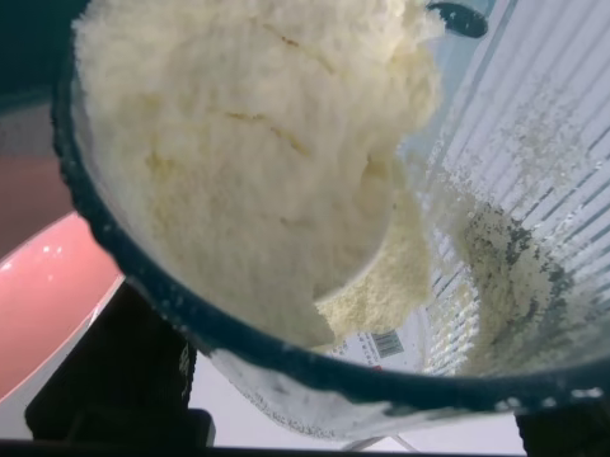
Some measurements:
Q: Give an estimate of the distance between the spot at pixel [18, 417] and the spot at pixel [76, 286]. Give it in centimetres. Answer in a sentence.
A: The segment joining the spot at pixel [18, 417] and the spot at pixel [76, 286] has a length of 12.2 cm.
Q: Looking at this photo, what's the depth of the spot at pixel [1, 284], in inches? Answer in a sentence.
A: The distance between the lens and the spot at pixel [1, 284] is 9.5 in.
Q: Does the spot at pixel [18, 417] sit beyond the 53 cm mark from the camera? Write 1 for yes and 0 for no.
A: 0
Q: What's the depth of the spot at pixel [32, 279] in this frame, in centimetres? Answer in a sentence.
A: Seen from the camera, the spot at pixel [32, 279] lies at a depth of 24.9 cm.
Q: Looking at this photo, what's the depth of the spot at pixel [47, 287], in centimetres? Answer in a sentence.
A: From where the picture was taken, the spot at pixel [47, 287] is about 25.5 cm away.
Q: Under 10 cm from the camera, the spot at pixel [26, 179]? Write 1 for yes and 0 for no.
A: 0
